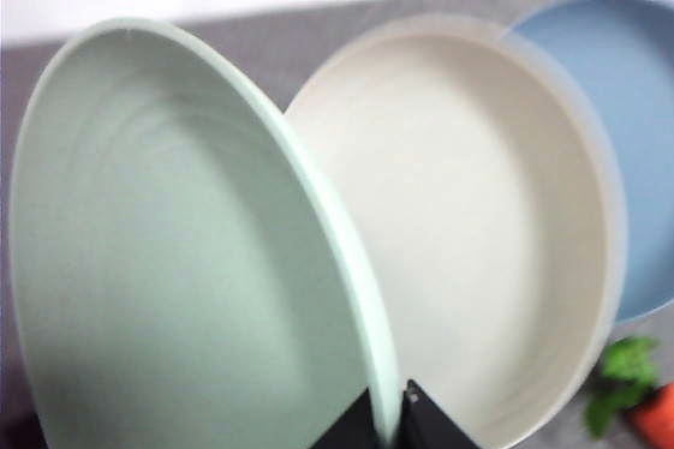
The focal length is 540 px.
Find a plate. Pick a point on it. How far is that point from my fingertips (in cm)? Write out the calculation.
Where the fingertips would meet: at (393, 399), depth ≈ 13.3 cm
Plate: at (465, 156), depth ≈ 26.0 cm
Ahead = object depth − fingertip depth = 26.0 − 13.3 = 12.7 cm
Right of the fingertips ≈ 3.4 cm
Down from the fingertips ≈ -9.0 cm
Straight-line distance = √(ahead² + right² + down²) = √(12.7² + 3.4² + (-9.0)²) = 15.9 cm
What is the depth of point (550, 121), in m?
0.22
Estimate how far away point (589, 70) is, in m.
0.35
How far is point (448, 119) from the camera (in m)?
0.26
